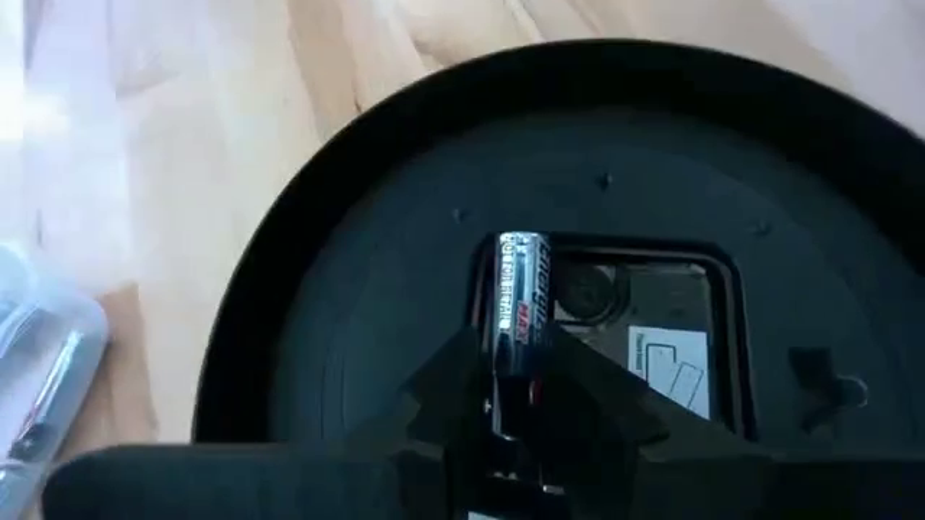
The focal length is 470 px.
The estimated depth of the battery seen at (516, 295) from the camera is 4 inches.
